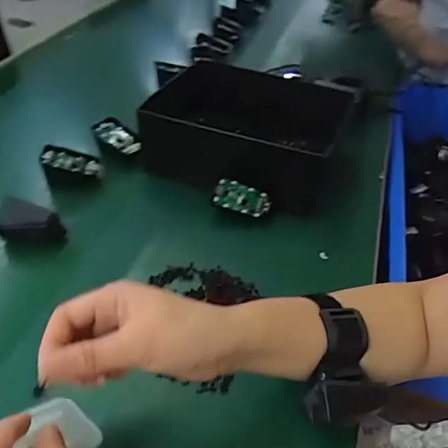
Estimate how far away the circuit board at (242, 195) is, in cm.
55.0
